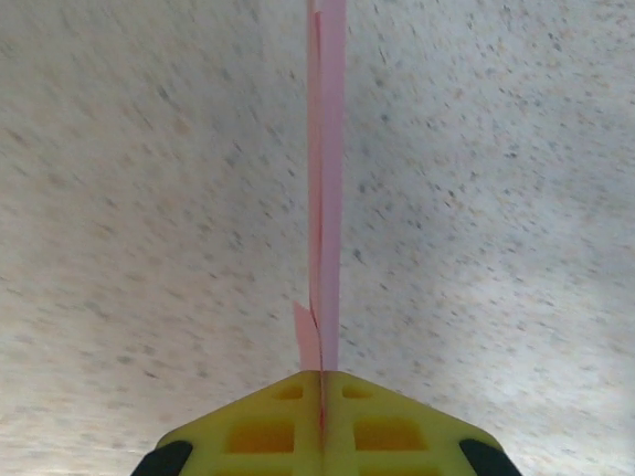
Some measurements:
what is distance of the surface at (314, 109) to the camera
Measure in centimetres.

20.4 centimetres

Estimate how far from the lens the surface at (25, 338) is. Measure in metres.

0.169 metres

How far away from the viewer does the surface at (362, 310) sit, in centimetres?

20.6 centimetres

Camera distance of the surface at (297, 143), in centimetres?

19.9 centimetres

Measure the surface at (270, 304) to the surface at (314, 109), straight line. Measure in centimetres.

9.3 centimetres

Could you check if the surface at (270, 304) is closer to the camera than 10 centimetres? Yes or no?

no

